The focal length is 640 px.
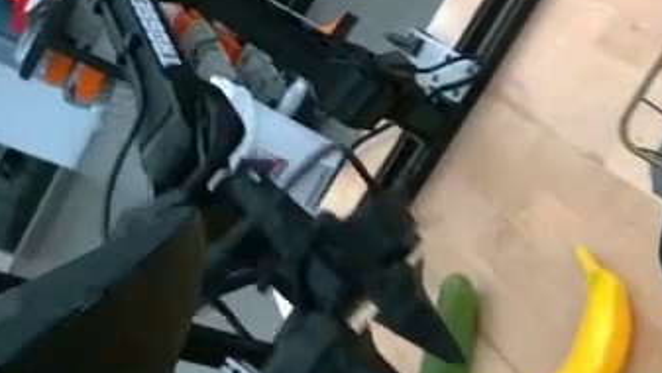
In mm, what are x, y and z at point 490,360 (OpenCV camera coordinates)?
(146, 157, 588)

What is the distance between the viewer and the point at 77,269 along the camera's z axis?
3.26 inches

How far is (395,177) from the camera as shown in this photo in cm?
79.6

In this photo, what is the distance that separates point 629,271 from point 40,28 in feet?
7.846

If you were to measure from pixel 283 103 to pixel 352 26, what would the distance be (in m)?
0.542

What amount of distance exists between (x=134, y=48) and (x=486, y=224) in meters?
0.377

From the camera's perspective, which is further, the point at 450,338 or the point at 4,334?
the point at 450,338

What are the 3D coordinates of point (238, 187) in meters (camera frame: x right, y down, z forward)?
(-0.063, 0.000, 0.444)

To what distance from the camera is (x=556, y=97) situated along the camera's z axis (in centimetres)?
62.5

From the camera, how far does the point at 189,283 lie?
10.3cm

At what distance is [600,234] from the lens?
531mm

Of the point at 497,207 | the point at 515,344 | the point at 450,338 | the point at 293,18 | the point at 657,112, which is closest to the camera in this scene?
the point at 450,338

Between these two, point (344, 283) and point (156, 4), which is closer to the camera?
point (344, 283)

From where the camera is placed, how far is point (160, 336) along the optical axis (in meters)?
0.094

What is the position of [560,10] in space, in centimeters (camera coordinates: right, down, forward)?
(24.9, -19.0, 66.0)

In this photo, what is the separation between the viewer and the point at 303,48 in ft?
2.138

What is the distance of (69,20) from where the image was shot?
2.482 metres

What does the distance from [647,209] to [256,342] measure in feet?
1.600

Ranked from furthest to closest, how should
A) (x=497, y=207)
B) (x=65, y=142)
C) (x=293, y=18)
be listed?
(x=65, y=142), (x=293, y=18), (x=497, y=207)

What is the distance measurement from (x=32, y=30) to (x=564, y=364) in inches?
94.74

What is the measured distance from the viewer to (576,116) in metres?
0.594

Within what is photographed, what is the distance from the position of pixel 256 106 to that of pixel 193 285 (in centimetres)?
239.6

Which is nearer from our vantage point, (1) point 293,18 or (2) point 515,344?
(2) point 515,344
